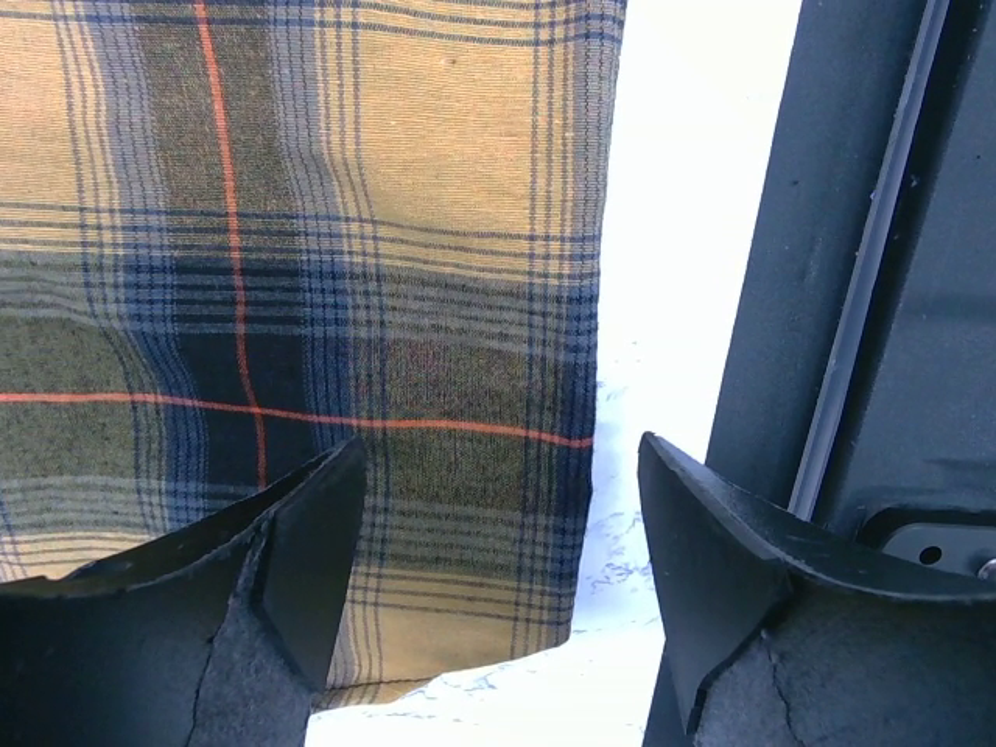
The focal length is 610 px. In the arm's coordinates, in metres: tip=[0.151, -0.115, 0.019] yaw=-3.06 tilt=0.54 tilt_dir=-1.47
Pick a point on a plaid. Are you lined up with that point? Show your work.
Plaid: pixel (302, 224)
Going straight down, the gripper lands at: (500, 446)
Offset right in the picture ≈ -0.044 m
Offset up in the picture ≈ 0.054 m
Picture right, in the arm's axes = (cos(yaw), sin(yaw)) = (cos(-3.06), sin(-3.06)) = (-0.997, -0.082)
Picture up, in the arm's axes = (-sin(yaw), cos(yaw)) = (0.082, -0.997)
Move = offset right × picture right + offset up × picture up = -0.044 × (-0.997, -0.082) + 0.054 × (0.082, -0.997) = (0.048, -0.050) m
Target = tip + move = (0.151, -0.115) + (0.048, -0.050) = (0.199, -0.165) m
Length of the move = √(0.048² + (-0.050)²) = 0.069 m
Lined up (within 0.02 m)? 0.069 ≥ 0.02, so no
